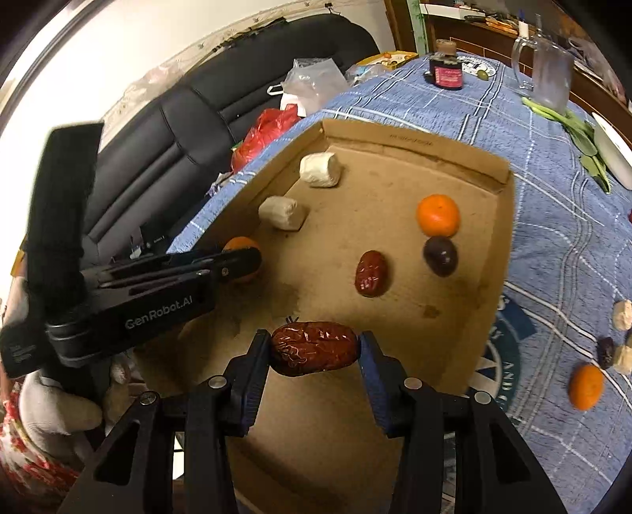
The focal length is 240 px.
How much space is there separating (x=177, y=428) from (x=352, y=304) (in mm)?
131

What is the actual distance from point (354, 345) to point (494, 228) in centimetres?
15.4

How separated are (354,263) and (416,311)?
0.188ft

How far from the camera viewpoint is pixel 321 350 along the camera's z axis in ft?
0.347

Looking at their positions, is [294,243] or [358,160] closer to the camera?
[294,243]

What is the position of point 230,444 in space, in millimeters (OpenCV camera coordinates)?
(-58, 123, 136)

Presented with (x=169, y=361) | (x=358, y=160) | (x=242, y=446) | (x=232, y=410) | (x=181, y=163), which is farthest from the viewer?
(x=181, y=163)

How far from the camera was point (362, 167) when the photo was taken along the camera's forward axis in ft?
0.729

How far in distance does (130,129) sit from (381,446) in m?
1.183

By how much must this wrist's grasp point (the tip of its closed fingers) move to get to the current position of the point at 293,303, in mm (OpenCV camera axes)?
(-15, -14, 46)

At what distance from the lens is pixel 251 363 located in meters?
0.089

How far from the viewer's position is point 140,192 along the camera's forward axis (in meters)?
0.784

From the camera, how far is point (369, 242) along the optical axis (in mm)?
182

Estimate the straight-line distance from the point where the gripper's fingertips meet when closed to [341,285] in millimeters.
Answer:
55

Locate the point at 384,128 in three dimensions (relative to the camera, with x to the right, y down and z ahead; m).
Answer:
(0.070, -0.139, 0.197)

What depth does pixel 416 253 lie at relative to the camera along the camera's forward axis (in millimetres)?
167

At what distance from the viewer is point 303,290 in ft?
0.584

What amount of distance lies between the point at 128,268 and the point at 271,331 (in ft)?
0.373

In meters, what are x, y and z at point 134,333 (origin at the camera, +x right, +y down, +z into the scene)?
(-0.071, 0.024, 0.076)

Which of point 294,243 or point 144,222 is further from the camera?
point 144,222

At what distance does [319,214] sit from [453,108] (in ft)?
0.864

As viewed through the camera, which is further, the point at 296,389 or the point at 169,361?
the point at 169,361

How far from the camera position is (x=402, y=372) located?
83mm

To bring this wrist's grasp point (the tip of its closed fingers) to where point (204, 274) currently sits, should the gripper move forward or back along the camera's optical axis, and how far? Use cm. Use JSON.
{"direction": "back", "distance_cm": 2.9}

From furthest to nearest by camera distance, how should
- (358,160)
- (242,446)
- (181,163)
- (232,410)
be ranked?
(181,163) → (358,160) → (242,446) → (232,410)

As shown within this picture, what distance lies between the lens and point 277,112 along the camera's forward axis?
588mm

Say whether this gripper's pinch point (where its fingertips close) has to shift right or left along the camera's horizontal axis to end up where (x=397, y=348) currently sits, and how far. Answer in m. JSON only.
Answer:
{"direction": "right", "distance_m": 0.053}
